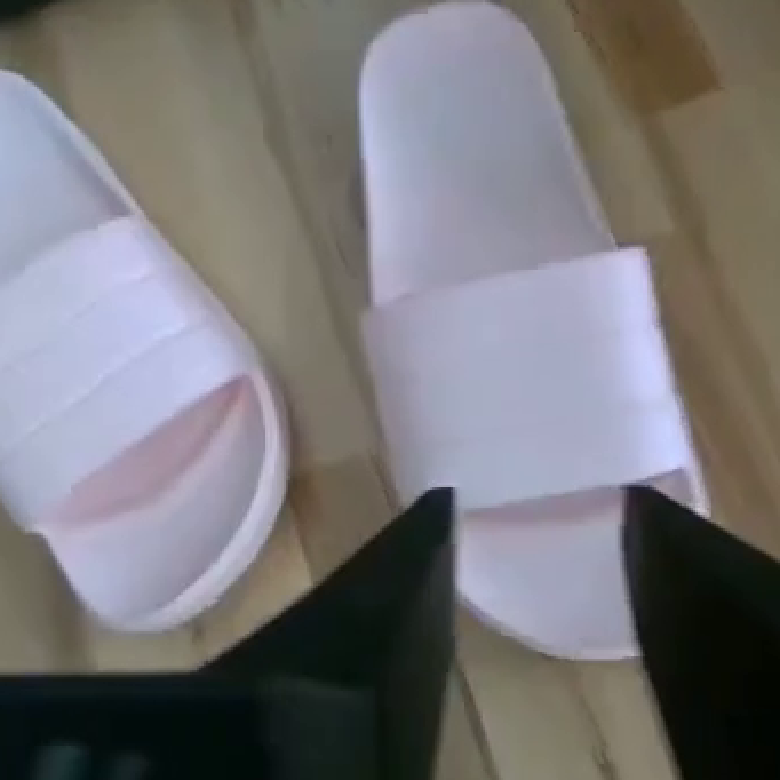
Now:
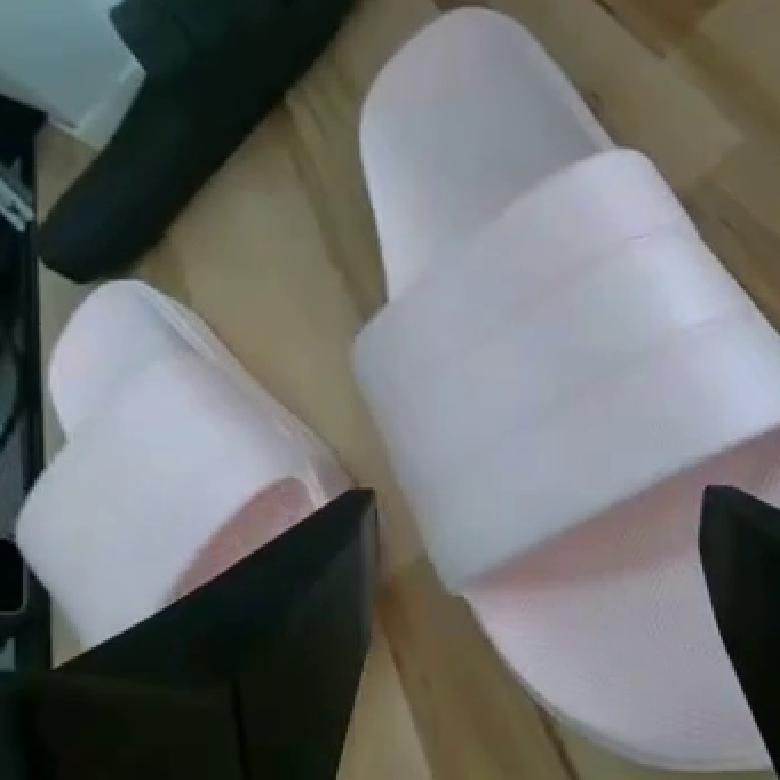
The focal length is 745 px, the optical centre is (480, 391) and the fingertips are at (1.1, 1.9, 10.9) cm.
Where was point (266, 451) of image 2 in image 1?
[226, 346]
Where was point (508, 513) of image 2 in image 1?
[494, 479]
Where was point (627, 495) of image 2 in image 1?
[576, 490]
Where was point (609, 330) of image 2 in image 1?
[596, 386]
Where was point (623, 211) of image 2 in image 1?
[627, 304]
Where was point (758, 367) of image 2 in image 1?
[672, 434]
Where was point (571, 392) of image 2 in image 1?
[559, 417]
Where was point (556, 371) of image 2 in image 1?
[552, 399]
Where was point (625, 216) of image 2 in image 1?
[627, 308]
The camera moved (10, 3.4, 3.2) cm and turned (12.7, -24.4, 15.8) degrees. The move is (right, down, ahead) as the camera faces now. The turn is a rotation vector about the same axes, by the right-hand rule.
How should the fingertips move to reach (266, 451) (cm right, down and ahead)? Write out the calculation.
Same point in image 1: (226, 346)
Lens distortion: small
Without the rotation = (226, 346) rotated by (-12.7, 24.4, -15.8) degrees = (569, 537)
Disparity in x = 569 - 266 = 303 px
Pixels from centre = 569 - 480 = 89 px
Depth = (focal length * move right - pixels from centre * move ahead) / disparity = (745 * 10 - 89 * 3.2) / 303 = (7450 - 284.8) / 303 = 7165.2 / 303 = 23.6 cm
Right of the camera = (x - centre x) * depth / focal length = (266 - 480) * 23.6 / 745 = -6.8 cm
Down from the camera = (y - centre y) * depth / focal length = (451 - 391) * 23.6 / 745 = 1.9 cm
Offset = (right, down, depth) - fingertips = (-6.8, 1.9, 23.6) - (1.1, 1.9, 10.9) = (-7.9, 0.0, 12.7) cm
Between the fingers? no
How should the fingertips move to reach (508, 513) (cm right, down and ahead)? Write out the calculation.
Same point in image 1: (494, 479)
Lens distortion: small
Without the rotation = (494, 479) rotated by (-12.7, 24.4, -15.8) degrees = (898, 618)
Disparity in x = 898 - 508 = 390 px
Pixels from centre = 898 - 480 = 418 px
Depth = (focal length * move right - pixels from centre * move ahead) / disparity = (745 * 10 - 418 * 3.2) / 390 = (7450 - 1337.6) / 390 = 6112.4 / 390 = 15.7 cm
Right of the camera = (x - centre x) * depth / focal length = (508 - 480) * 15.7 / 745 = 0.6 cm
Down from the camera = (y - centre y) * depth / focal length = (513 - 391) * 15.7 / 745 = 2.6 cm
Offset = (right, down, depth) - fingertips = (0.6, 2.6, 15.7) - (1.1, 1.9, 10.9) = (-0.5, 0.7, 4.8) cm
Between the fingers? no
